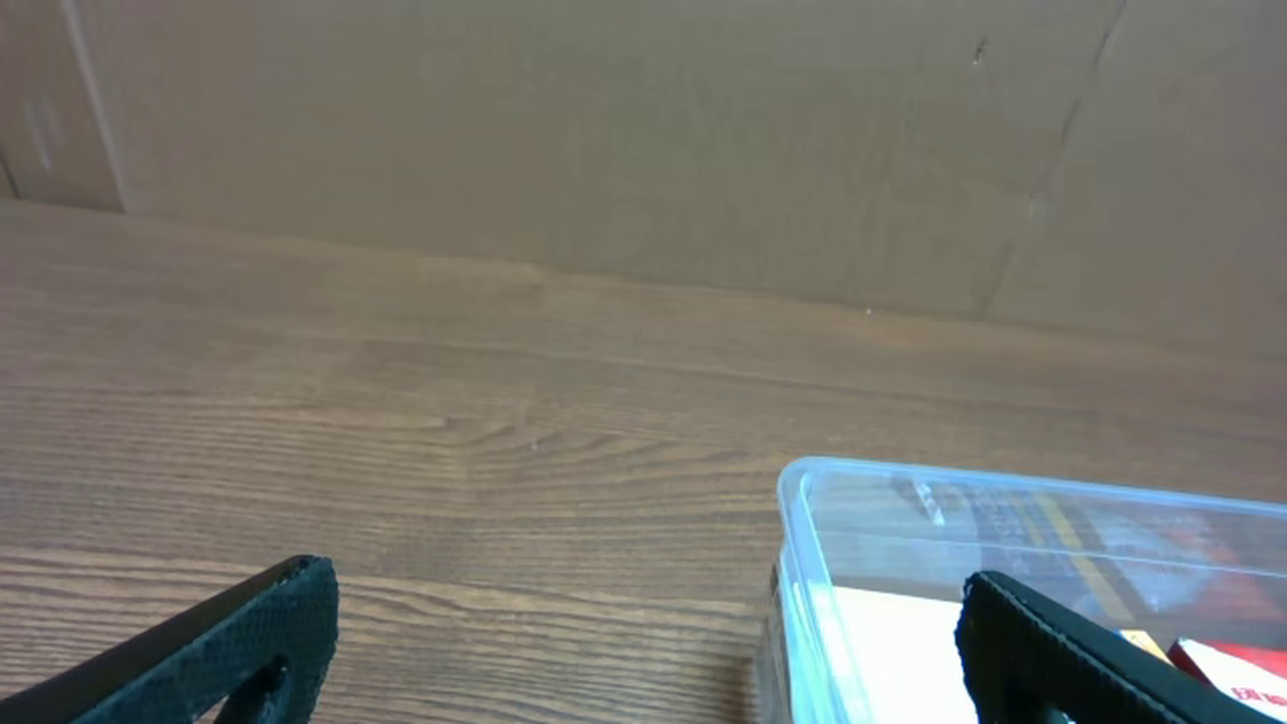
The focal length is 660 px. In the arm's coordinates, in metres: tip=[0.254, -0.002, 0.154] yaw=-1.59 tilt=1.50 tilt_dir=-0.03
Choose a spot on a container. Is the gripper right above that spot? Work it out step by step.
Container: pixel (1159, 562)
Spot straight below the gripper: below the image
Gap right in the image ≈ 0.227 m
Gap up in the image ≈ 0.121 m
Image right, in the arm's axes = (cos(yaw), sin(yaw)) = (cos(-1.59), sin(-1.59)) = (-0.019, -1.000)
Image up, in the arm's axes = (-sin(yaw), cos(yaw)) = (1.000, -0.019)
Move = gap right × image right + gap up × image up = 0.227 × (-0.019, -1.000) + 0.121 × (1.000, -0.019) = (0.117, -0.229) m
Target = tip + move = (0.254, -0.002) + (0.117, -0.229) = (0.371, -0.231) m
Distance to move = √(0.117² + (-0.229)²) = 0.257 m
Lined up (within 0.02 m)? 0.257 ≥ 0.02, so no
